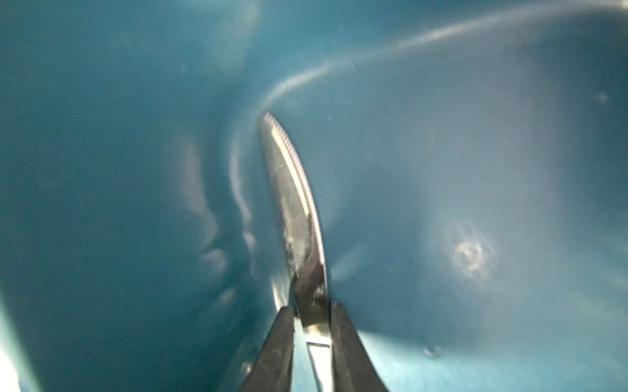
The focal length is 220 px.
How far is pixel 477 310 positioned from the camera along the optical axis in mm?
78

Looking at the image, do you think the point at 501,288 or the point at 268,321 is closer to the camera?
the point at 501,288

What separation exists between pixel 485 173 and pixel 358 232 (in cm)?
4.3

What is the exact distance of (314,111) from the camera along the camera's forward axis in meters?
0.08

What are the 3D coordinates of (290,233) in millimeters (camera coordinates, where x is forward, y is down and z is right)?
(91, 14, -10)

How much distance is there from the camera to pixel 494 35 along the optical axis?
0.199ft

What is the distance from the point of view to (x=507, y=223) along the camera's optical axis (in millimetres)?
70

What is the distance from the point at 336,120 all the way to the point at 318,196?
27mm

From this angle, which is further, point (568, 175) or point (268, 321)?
point (268, 321)

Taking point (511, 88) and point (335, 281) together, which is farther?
point (335, 281)

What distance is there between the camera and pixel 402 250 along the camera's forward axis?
0.08m

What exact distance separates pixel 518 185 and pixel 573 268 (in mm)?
30

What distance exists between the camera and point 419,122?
0.228ft

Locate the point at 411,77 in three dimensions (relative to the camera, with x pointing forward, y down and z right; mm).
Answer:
(67, -34, 29)

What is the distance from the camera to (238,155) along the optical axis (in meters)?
0.09

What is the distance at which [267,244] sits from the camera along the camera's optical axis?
9.5 centimetres

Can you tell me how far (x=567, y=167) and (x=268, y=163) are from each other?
9.3cm

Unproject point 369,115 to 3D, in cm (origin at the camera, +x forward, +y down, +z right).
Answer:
(7.3, -2.5, 1.8)

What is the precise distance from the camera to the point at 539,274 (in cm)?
7.3

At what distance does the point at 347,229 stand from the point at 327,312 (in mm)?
35
